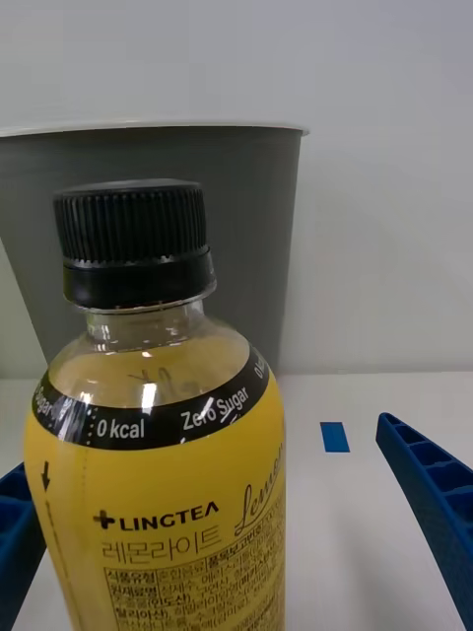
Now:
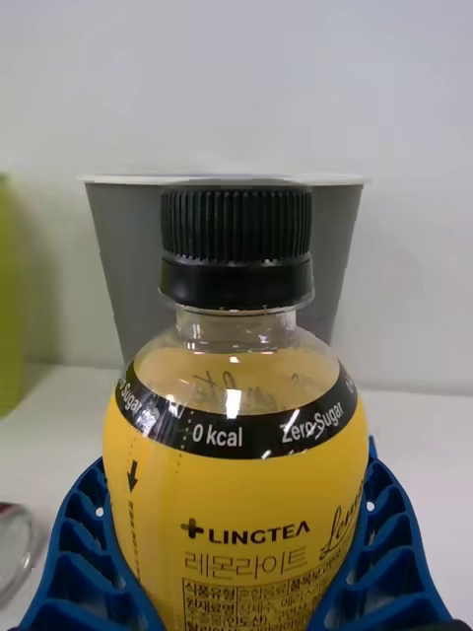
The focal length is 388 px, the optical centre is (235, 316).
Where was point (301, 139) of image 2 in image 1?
[238, 104]
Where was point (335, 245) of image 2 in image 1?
[277, 207]
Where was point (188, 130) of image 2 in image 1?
[113, 102]
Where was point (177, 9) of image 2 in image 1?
out of view
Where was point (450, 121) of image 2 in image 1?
[396, 75]
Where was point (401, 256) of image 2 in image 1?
[358, 227]
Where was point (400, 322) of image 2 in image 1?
[364, 299]
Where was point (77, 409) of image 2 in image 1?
[15, 426]
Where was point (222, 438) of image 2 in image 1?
moved
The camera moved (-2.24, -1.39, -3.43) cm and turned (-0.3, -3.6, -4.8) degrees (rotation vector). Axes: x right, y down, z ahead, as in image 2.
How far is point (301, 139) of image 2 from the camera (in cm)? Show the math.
Match in image 1: (238, 104)
Lens distortion: small
Corrected for the turn = (238, 104) rotated by (0.3, 3.6, 4.8) degrees = (280, 103)
Disparity in y = 103 − 139 = -36 px
Pixels from centre = 103 − 316 = -213 px
Depth = (focal length × move down − pixels from centre × move ahead) / disparity = (388 × (-1.39) − (-213) × (-3.43)) / (-36) = (-539.32 − 730.59) / (-36) = -1269.91 / (-36) = 35.3 cm
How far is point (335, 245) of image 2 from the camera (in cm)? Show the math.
Match in image 1: (277, 207)
Lens distortion: small
Corrected for the turn = (277, 207) rotated by (0.3, 3.6, 4.8) degrees = (311, 209)
Disparity in y = 209 − 245 = -36 px
Pixels from centre = 209 − 316 = -107 px
Depth = (focal length × move down − pixels from centre × move ahead) / disparity = (388 × (-1.39) − (-107) × (-3.43)) / (-36) = (-539.32 − 367.01) / (-36) = -906.33 / (-36) = 25.2 cm
